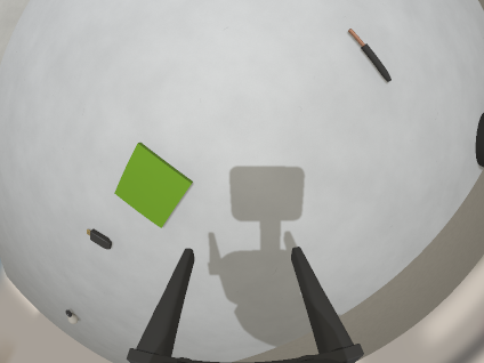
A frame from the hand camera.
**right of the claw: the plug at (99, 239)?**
No

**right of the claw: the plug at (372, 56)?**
Yes

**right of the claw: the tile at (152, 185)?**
No

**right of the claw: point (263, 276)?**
Yes

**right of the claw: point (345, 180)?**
Yes

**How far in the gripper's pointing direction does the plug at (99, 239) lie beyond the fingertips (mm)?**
About 53 millimeters.

